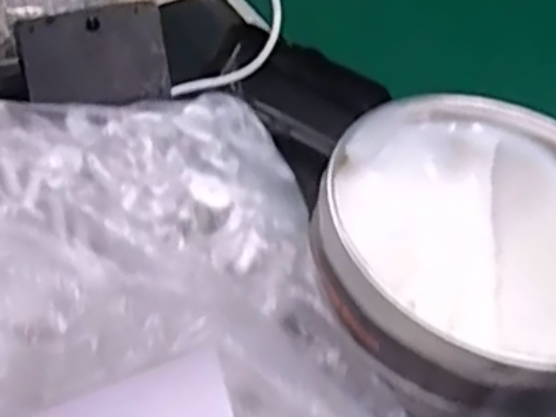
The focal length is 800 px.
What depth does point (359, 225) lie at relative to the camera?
0.359 metres

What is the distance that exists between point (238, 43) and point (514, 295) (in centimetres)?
21.4

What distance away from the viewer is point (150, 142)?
14.76 inches

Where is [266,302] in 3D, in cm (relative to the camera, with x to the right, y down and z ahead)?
(-0.6, 3.7, 33.8)

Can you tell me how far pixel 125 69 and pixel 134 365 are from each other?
0.201m

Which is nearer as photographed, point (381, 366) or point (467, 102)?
point (381, 366)

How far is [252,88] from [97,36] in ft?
0.359

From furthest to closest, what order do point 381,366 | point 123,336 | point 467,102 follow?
point 467,102
point 381,366
point 123,336

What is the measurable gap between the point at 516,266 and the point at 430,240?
37 millimetres

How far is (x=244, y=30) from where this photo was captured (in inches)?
19.01

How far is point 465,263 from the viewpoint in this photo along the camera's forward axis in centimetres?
37.9

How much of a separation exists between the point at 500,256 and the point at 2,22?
282mm

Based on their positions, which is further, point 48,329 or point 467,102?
point 467,102

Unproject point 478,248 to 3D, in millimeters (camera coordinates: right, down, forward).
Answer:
(86, 16, 383)

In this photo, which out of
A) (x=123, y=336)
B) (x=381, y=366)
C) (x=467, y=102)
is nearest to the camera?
(x=123, y=336)

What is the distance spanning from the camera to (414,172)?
1.255ft

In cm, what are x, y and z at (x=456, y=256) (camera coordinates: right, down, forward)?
(7.6, 2.0, 37.8)

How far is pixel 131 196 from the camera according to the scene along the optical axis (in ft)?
1.189

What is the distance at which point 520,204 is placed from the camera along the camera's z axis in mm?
378

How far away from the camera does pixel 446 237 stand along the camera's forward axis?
0.380m

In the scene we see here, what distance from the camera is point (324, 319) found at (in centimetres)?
33.4

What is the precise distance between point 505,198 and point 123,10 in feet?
0.682

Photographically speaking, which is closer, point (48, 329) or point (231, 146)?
point (48, 329)
